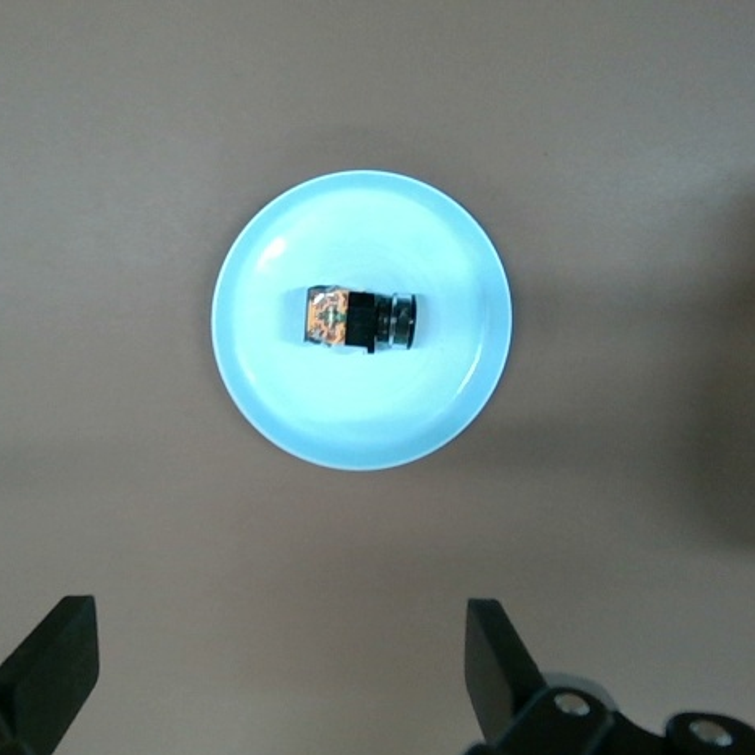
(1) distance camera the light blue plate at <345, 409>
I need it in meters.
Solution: 0.416
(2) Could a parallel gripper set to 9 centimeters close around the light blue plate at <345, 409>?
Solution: no
